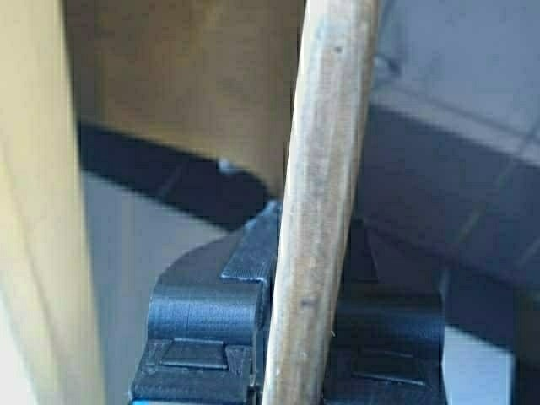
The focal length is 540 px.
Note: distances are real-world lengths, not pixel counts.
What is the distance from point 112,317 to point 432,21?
2.081ft

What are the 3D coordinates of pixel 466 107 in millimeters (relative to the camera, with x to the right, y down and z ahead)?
(266, -126, 843)

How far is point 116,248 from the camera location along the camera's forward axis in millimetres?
892

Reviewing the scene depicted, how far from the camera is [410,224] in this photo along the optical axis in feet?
3.351

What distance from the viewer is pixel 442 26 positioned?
774 millimetres

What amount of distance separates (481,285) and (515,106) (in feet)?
1.325

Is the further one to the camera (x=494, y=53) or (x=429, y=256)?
(x=429, y=256)

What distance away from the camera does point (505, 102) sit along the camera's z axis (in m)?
0.826

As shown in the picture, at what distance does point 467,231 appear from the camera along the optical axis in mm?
1007

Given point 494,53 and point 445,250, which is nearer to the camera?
point 494,53

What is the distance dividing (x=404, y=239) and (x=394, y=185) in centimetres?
13.4

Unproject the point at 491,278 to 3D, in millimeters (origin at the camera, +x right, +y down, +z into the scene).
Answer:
(383, 173, 1058)

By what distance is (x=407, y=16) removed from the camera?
0.775 metres

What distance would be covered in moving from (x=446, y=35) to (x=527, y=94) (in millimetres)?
154

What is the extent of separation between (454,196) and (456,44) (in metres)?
0.288

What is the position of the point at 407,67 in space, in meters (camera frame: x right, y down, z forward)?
(0.170, -0.183, 0.820)

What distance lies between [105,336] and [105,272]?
4.32 inches

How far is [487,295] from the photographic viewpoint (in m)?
1.090

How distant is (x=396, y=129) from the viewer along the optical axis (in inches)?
34.91

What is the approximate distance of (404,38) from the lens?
0.796m
